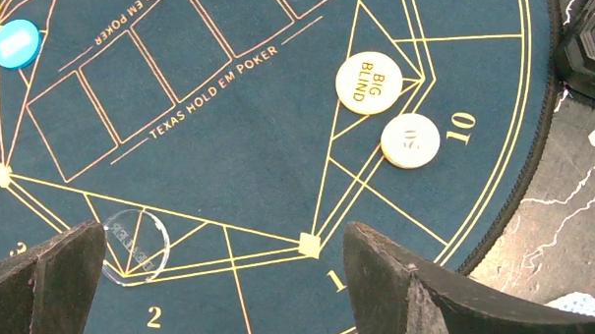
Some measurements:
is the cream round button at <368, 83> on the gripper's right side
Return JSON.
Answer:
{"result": true}
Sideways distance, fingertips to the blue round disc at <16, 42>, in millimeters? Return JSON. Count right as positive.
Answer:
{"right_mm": -206}
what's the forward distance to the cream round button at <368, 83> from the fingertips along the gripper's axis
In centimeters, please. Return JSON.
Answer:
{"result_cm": 18.8}
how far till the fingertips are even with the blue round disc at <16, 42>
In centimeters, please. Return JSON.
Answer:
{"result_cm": 28.4}
